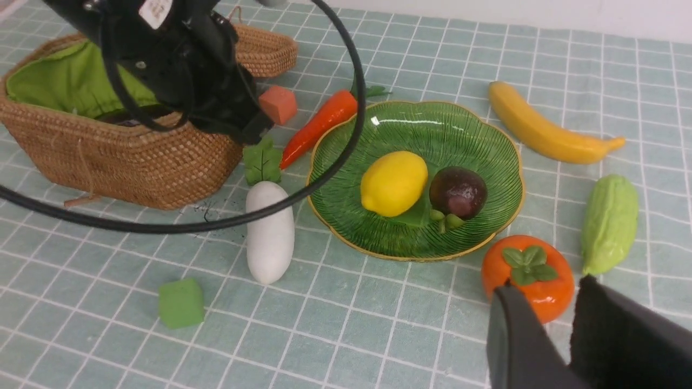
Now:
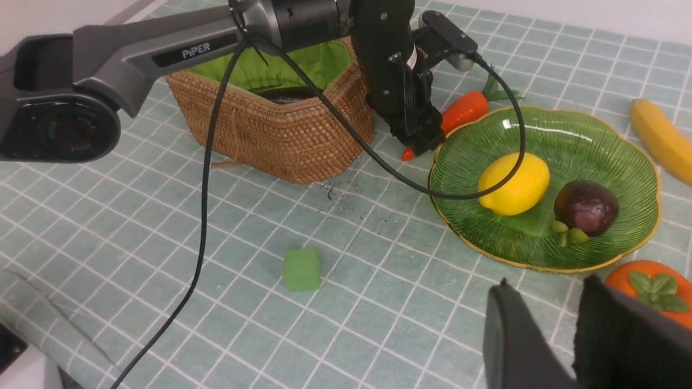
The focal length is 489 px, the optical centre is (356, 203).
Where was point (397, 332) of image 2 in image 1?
[293, 350]
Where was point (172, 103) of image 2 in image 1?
[13, 140]
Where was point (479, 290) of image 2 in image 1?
[370, 290]
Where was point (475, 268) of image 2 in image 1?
[364, 268]
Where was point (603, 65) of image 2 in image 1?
[460, 53]
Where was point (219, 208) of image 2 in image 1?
[81, 250]
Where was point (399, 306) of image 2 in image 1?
[292, 323]
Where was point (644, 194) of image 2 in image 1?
[509, 172]
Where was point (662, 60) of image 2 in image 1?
[512, 42]
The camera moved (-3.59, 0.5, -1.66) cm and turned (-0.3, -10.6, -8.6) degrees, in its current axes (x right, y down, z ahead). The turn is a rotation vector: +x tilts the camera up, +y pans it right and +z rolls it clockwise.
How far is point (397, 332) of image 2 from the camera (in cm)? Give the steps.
Match in image 1: (293, 350)
Lens distortion: small
Without the rotation = (293, 350) rotated by (0.3, 10.6, 8.6) degrees = (363, 341)
Disparity in x = 363 − 397 = -34 px
Pixels from centre = 363 − 356 = 7 px
Depth = (focal length × move right − pixels from centre × move ahead) ÷ disparity = (489 × (-3.59) − 7 × (-1.66)) ÷ (-34) = (-1755.51 − (-11.62)) ÷ (-34) = -1743.89 ÷ (-34) = 51.3 cm
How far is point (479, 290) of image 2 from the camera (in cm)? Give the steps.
Match in image 1: (370, 290)
Lens distortion: small
Without the rotation = (370, 290) rotated by (0.3, 10.6, 8.6) degrees = (448, 297)
Disparity in x = 448 − 479 = -31 px
Pixels from centre = 448 − 356 = 92 px
Depth = (focal length × move right − pixels from centre × move ahead) ÷ disparity = (489 × (-3.59) − 92 × (-1.66)) ÷ (-31) = (-1755.51 − (-152.72)) ÷ (-31) = -1602.79 ÷ (-31) = 51.7 cm
